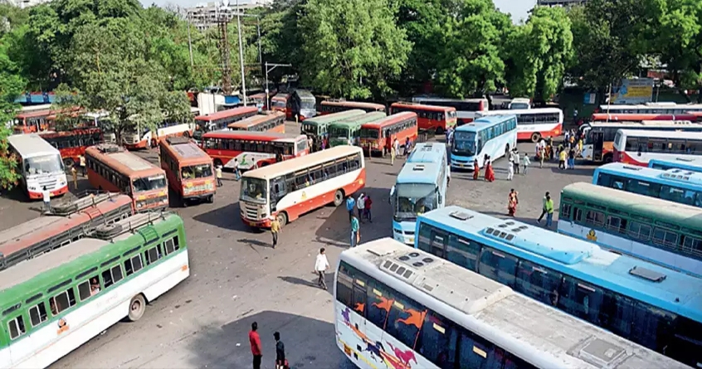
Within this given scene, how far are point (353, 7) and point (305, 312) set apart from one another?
1397 inches

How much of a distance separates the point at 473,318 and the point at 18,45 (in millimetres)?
68101

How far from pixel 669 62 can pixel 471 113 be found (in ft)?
47.7

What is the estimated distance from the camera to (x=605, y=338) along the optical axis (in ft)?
24.8

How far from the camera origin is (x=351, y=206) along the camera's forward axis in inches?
801

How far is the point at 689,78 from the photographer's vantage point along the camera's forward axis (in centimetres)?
3794

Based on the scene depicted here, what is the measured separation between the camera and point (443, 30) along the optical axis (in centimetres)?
4709

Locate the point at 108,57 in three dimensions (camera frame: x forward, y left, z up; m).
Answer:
(31.14, 13.84, 7.24)

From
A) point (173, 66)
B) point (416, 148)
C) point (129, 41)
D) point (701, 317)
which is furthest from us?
point (173, 66)

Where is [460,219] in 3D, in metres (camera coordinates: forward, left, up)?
(13.90, -2.80, -0.89)

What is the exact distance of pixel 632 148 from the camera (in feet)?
86.0

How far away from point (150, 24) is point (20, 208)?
33.8 metres

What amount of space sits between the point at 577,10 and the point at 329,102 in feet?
87.6

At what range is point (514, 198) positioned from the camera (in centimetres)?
2098

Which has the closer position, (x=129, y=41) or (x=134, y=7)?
(x=129, y=41)

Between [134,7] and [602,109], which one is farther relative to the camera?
[134,7]

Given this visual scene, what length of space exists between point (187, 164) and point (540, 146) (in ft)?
60.7

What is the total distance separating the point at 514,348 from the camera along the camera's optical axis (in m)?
7.63

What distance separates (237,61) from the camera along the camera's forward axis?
184 ft

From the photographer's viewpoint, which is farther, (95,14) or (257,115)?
(95,14)

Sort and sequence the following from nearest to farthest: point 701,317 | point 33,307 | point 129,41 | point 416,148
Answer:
point 701,317 < point 33,307 < point 416,148 < point 129,41

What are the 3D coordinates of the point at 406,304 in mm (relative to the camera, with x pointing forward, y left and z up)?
(9500, -960, -2093)

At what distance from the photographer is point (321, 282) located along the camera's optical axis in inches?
607
